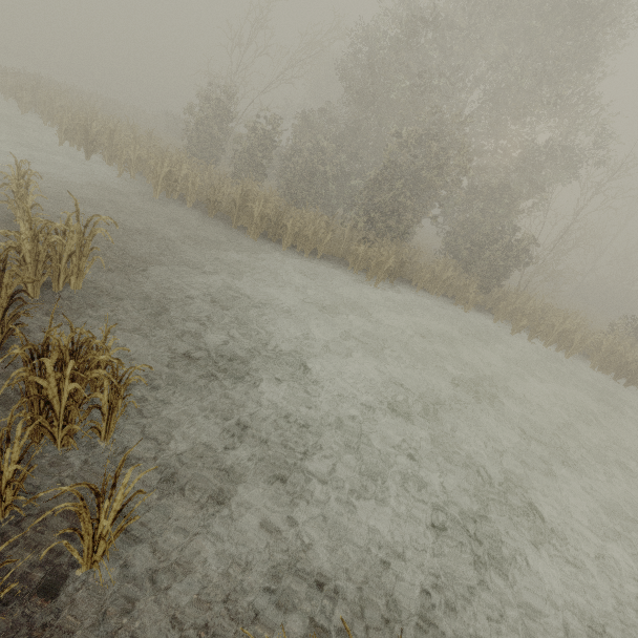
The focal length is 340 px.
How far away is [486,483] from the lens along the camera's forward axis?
21.4ft

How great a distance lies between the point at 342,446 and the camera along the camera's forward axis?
591cm

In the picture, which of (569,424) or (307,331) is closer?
(307,331)

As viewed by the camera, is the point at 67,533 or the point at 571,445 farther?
the point at 571,445

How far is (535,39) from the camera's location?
14473 millimetres

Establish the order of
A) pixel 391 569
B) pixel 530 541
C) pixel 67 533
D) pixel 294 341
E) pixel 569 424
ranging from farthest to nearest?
pixel 569 424 > pixel 294 341 > pixel 530 541 > pixel 391 569 > pixel 67 533

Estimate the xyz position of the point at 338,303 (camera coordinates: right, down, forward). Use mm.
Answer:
(673, -537, 11739)

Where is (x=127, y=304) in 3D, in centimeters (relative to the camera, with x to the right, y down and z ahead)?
(-407, -30, 708)

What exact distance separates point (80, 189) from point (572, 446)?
58.4ft

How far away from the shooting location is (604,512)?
23.2 ft

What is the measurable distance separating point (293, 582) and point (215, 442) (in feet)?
6.77

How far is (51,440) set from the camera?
390cm

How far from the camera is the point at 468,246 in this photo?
1931cm

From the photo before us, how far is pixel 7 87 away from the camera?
2127 cm

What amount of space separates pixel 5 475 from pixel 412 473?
555 centimetres

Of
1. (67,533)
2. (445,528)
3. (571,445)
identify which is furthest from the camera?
(571,445)

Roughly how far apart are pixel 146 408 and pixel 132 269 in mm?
4819

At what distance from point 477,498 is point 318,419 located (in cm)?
316

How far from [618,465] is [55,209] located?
57.0ft

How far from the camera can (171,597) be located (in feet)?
10.7

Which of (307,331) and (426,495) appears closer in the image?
(426,495)

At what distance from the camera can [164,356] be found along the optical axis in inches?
242

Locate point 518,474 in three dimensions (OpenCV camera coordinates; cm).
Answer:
(419, 327, 713)
